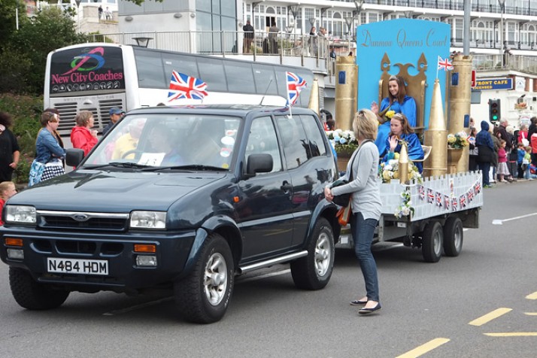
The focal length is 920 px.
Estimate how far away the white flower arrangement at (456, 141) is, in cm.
1423.4
